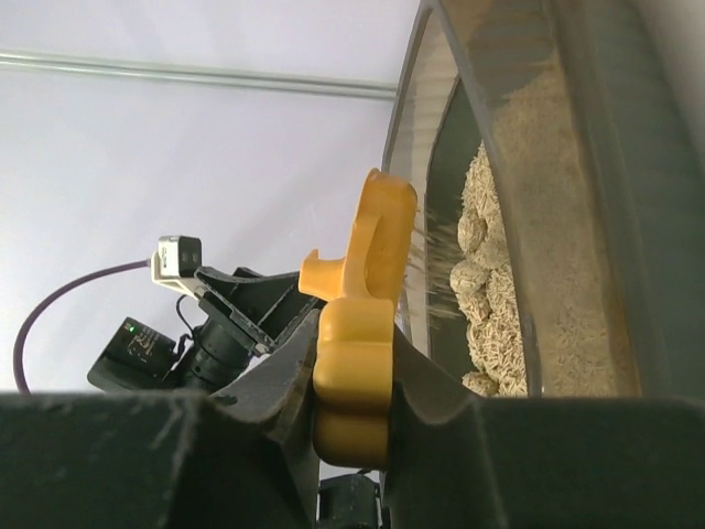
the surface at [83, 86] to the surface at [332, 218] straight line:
59.6 cm
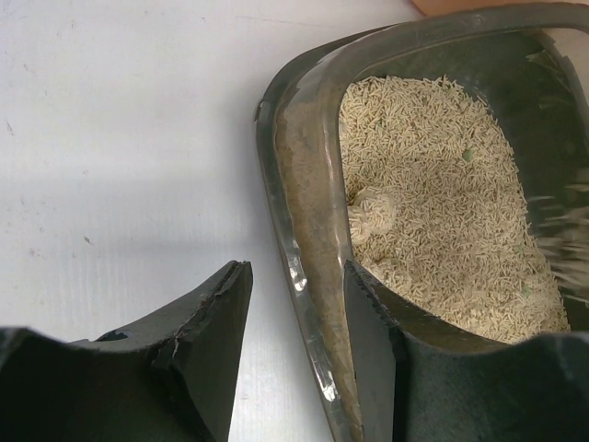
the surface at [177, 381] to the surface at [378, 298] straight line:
5.6 cm
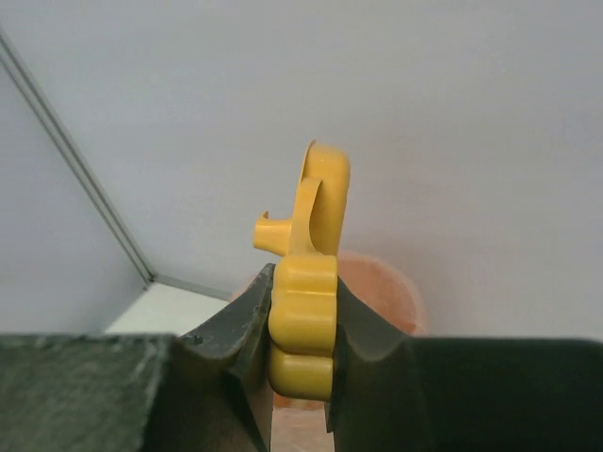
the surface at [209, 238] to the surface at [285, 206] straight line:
24.4 cm
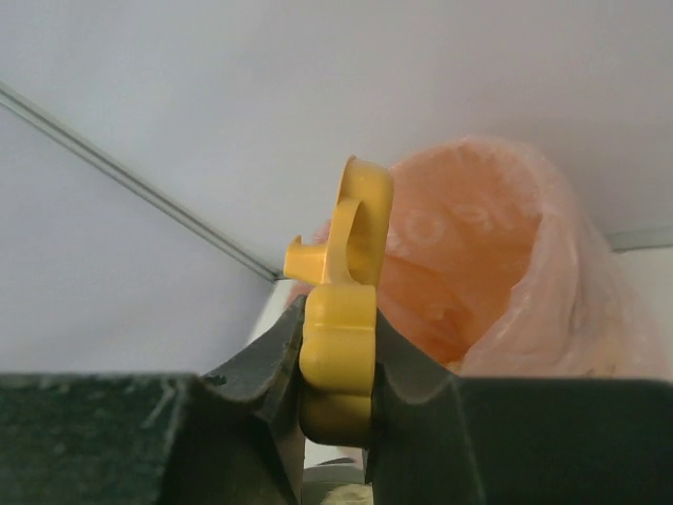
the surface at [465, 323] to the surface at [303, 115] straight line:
30.0 cm
